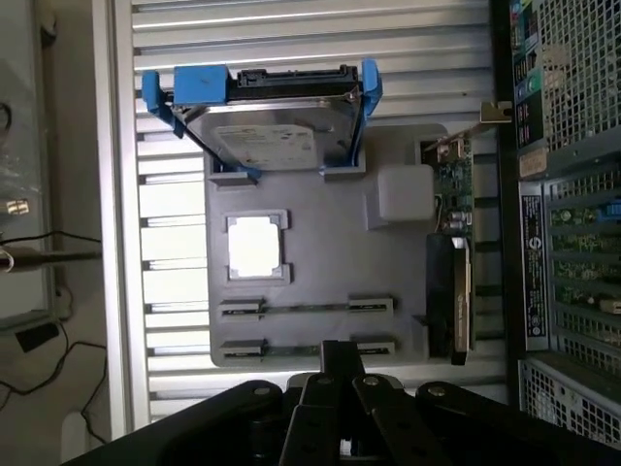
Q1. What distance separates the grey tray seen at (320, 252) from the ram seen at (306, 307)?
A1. Approximately 4.9 centimetres.

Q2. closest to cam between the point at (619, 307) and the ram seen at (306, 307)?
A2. The point at (619, 307) is the nearer one.

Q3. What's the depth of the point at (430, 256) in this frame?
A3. Maybe 29.8 centimetres.

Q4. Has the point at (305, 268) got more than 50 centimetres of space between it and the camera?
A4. no

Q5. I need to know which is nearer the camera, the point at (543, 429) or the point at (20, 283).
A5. The point at (543, 429) is closer to the camera.

